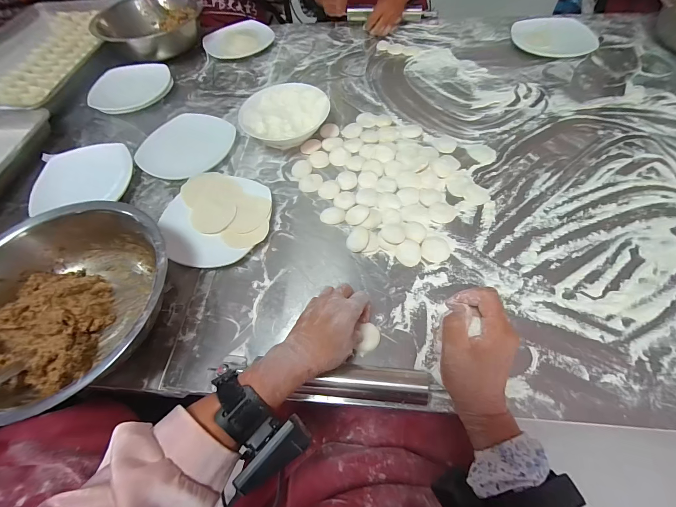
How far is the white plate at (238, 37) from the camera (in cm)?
85.0
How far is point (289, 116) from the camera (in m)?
0.610
